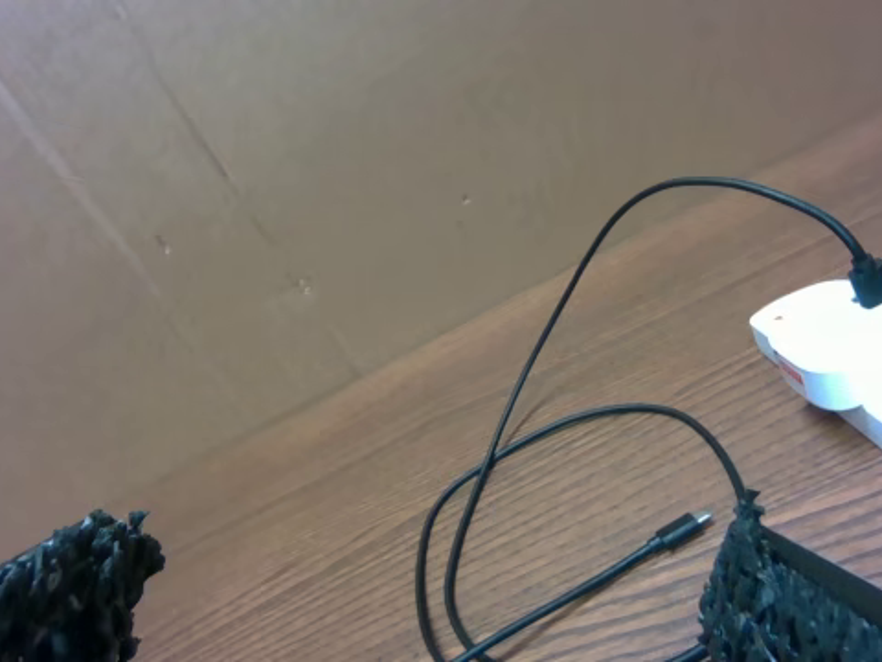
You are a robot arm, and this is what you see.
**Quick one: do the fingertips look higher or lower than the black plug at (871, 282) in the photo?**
lower

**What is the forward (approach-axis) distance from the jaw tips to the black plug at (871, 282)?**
183 mm

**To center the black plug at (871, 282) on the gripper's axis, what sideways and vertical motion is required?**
right by 199 mm; down by 21 mm

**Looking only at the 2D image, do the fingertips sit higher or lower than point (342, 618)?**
higher

